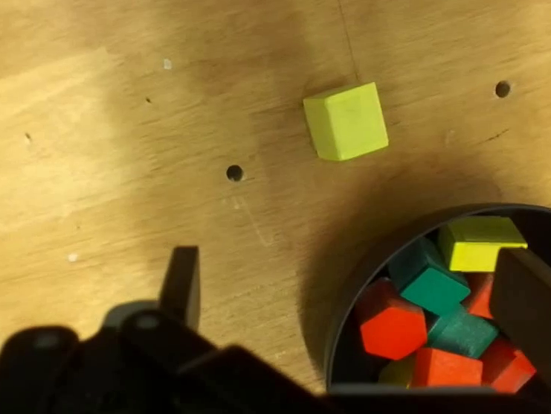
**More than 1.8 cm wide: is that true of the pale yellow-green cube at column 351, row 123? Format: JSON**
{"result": true}

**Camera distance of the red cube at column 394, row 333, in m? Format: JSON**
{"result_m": 0.295}

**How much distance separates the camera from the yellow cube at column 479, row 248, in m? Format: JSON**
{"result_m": 0.281}

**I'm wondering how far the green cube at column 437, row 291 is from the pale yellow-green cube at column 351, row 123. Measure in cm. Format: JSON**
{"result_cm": 10.1}

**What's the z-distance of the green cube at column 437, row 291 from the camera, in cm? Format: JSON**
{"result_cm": 29.1}

